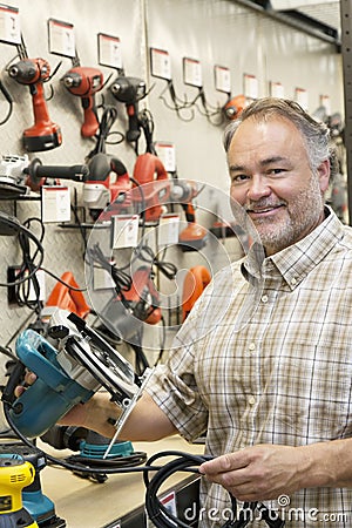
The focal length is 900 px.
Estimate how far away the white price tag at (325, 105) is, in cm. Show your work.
Edges: (326, 94), (327, 115)
Physical span across the line of sight ≈ 11.7 cm
Span in the image = sqrt((327 - 326)^2 + (115 - 94)^2) = 21 px
Distance = focal length * physical span / span in the image = 900 * 11.7 / 21 = 501.4 cm
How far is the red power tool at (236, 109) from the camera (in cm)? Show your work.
Edges: (244, 95), (225, 118)
Physical span across the line of sight ≈ 12.6 cm
Span in the image = sqrt((244 - 225)^2 + (118 - 95)^2) = 30 px
Distance = focal length * physical span / span in the image = 900 * 12.6 / 30 = 378.0 cm
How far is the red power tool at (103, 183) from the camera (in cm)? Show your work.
Edges: (96, 154), (95, 220)
Physical span across the line of sight ≈ 20.8 cm
Span in the image = sqrt((96 - 95)^2 + (220 - 154)^2) = 66 px
Distance = focal length * physical span / span in the image = 900 * 20.8 / 66 = 283.6 cm
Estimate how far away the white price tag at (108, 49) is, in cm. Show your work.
Edges: (109, 34), (110, 68)
Physical span across the line of sight ≈ 11.6 cm
Span in the image = sqrt((110 - 109)^2 + (68 - 34)^2) = 34 px
Distance = focal length * physical span / span in the image = 900 * 11.6 / 34 = 307.1 cm
